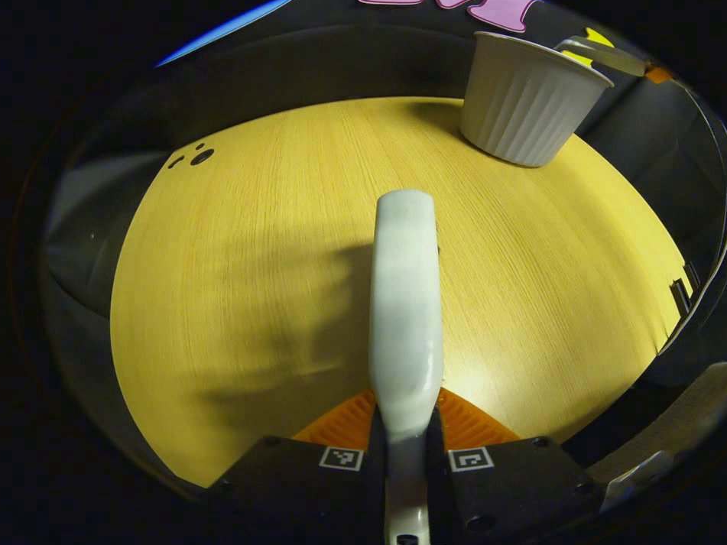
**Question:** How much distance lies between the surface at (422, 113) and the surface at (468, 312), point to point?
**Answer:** around 17.9 inches

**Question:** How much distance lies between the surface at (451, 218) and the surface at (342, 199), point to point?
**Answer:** around 5.1 inches

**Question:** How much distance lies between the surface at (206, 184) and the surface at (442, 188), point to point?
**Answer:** around 14.3 inches

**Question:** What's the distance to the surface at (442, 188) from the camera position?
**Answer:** around 11.2 inches

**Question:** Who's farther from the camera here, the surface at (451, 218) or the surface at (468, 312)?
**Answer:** the surface at (451, 218)

